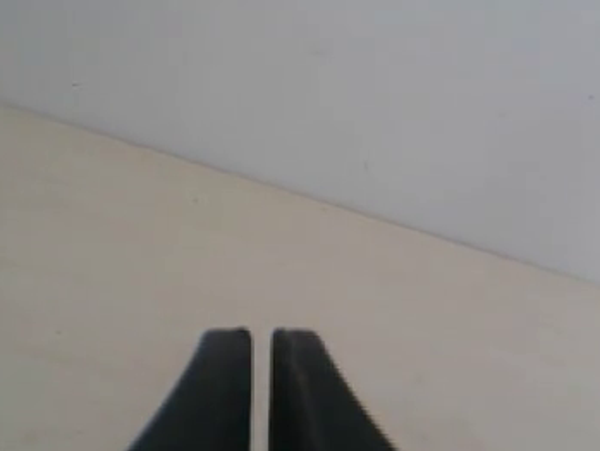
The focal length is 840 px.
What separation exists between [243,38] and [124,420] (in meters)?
0.34

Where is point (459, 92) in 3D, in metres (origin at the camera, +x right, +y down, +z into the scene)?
(0.132, -0.110, 0.698)

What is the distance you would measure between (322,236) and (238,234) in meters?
0.08

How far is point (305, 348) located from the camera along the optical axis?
111 mm

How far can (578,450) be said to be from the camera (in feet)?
1.81

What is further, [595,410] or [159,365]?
[595,410]

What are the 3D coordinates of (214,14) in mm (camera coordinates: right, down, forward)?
(-67, -164, 648)

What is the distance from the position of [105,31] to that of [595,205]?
0.45 metres

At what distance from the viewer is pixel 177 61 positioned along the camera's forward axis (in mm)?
668

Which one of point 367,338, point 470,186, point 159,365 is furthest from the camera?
point 470,186

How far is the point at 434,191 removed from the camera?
0.75 metres

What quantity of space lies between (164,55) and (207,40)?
3.7 centimetres

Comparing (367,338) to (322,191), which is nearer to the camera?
(367,338)

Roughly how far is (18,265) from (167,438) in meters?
0.44

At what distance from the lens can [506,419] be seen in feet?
1.81

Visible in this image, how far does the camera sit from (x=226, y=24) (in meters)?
0.65

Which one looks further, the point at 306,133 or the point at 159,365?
the point at 306,133

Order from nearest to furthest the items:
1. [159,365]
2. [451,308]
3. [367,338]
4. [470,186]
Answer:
[159,365] → [367,338] → [451,308] → [470,186]

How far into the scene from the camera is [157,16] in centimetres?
64.7

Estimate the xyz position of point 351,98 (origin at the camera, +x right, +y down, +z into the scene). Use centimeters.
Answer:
(4.3, -10.5, 69.6)

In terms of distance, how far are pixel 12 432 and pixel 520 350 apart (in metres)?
0.38

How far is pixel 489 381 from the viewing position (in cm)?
58.4

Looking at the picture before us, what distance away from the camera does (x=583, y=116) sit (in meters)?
0.72
